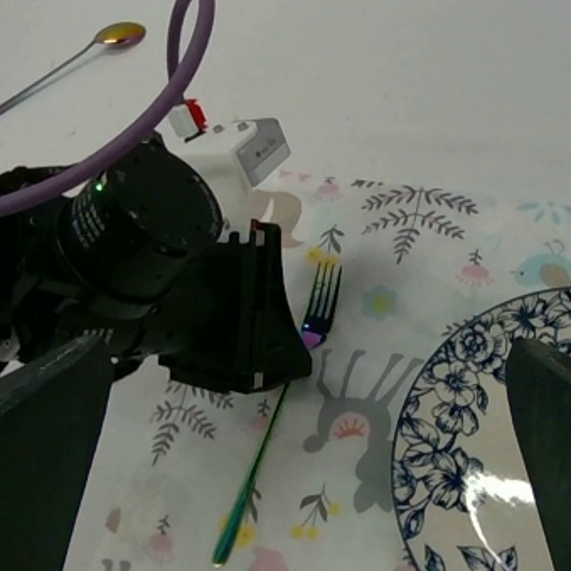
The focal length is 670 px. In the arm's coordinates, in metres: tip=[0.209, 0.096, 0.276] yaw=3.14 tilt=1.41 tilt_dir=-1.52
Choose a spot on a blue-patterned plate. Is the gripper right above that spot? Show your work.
Blue-patterned plate: pixel (462, 489)
Going straight down, the gripper lands at: (467, 533)
Offset right in the picture ~ 0.000 m
Offset up in the picture ~ 0.024 m
Picture right, in the arm's axes = (cos(yaw), sin(yaw)) = (cos(3.14), sin(3.14)) = (-1.000, 0.002)
Picture up, in the arm's axes = (-sin(yaw), cos(yaw)) = (-0.002, -1.000)
Move = offset right * picture right + offset up * picture up = 0.000 * (-1.000, 0.002) + 0.024 * (-0.002, -1.000) = (0.000, -0.024) m
Target = tip + move = (0.209, 0.096) + (0.000, -0.024) = (0.209, 0.072) m
Length of the move = sqrt(0.000**2 + (-0.024)**2) = 0.024 m
Lined up (within 0.02 m)? 0.024 >= 0.02, so no
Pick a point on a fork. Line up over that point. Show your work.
Fork: pixel (319, 315)
Going straight down, the gripper lands at: (467, 533)
Offset right in the picture ~ -0.086 m
Offset up in the picture ~ 0.150 m
Picture right, in the arm's axes = (cos(yaw), sin(yaw)) = (cos(3.14), sin(3.14)) = (-1.000, 0.002)
Picture up, in the arm's axes = (-sin(yaw), cos(yaw)) = (-0.002, -1.000)
Move = offset right * picture right + offset up * picture up = -0.086 * (-1.000, 0.002) + 0.150 * (-0.002, -1.000) = (0.086, -0.150) m
Target = tip + move = (0.209, 0.096) + (0.086, -0.150) = (0.295, -0.054) m
Length of the move = sqrt(0.086**2 + (-0.150)**2) = 0.173 m
Lined up to begin with (within 0.02 m)? 0.173 >= 0.02, so no
